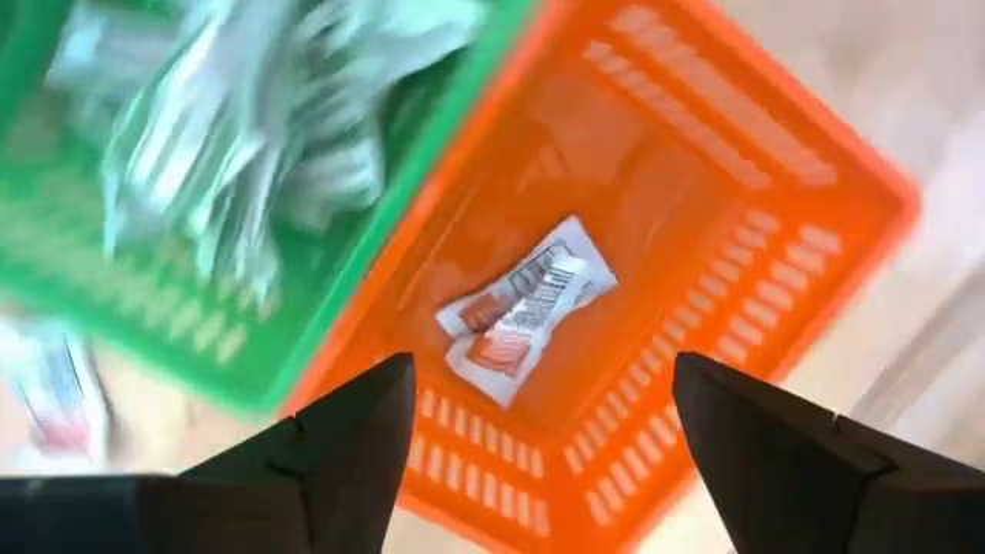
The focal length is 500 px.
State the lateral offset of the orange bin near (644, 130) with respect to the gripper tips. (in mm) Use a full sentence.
Lining my fingers up with the orange bin near (644, 130) takes a sideways move of 40 millimetres to the right.
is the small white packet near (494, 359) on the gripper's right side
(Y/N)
N.
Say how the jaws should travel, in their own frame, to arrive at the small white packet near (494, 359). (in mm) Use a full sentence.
The fingertips will meet the small white packet near (494, 359) after a gripper-frame move of 11 millimetres to the left, 35 millimetres down and 68 millimetres forward.
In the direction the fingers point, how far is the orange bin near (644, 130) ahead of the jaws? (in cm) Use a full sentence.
The along-axis distance from the fingertips to the orange bin near (644, 130) works out to 8 centimetres.
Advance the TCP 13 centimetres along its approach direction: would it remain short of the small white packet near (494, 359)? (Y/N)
N.
